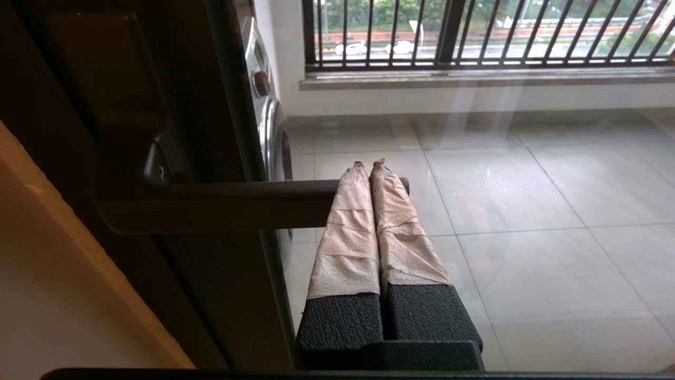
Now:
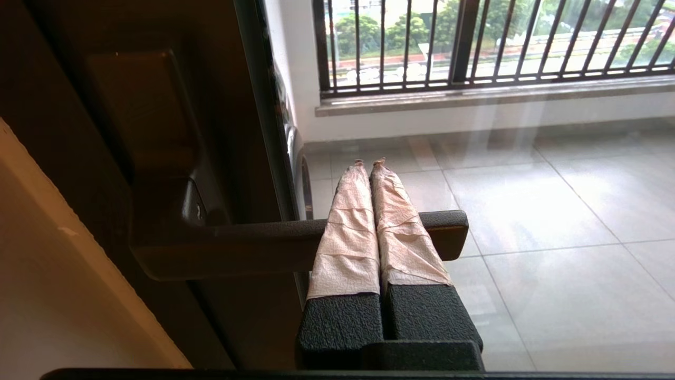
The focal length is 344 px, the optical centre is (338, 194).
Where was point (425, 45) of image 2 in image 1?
[414, 23]
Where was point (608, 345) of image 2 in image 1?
[565, 320]
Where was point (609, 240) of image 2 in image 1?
[575, 224]
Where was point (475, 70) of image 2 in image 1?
[462, 51]
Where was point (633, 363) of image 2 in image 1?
[584, 337]
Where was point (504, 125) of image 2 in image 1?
[482, 108]
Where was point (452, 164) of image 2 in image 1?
[431, 145]
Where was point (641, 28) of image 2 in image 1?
[626, 18]
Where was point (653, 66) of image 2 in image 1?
[632, 57]
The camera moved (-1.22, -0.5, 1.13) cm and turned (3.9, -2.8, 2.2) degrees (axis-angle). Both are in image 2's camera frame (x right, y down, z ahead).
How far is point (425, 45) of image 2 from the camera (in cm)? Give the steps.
Match in image 1: (414, 23)
Lens distortion: small
Corrected for the turn = (414, 23) rotated by (-3.9, 2.8, -2.2) degrees = (423, 47)
Parallax in x = 423 - 425 = -2 px, too small to triangulate
Estimated depth: about 183.7 cm
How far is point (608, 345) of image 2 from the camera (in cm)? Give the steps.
Match in image 1: (565, 320)
Lens distortion: small
Corrected for the turn = (565, 320) rotated by (-3.9, 2.8, -2.2) degrees = (602, 343)
Parallax in x = 602 - 608 = -6 px, too small to triangulate
Estimated depth: about 113.4 cm
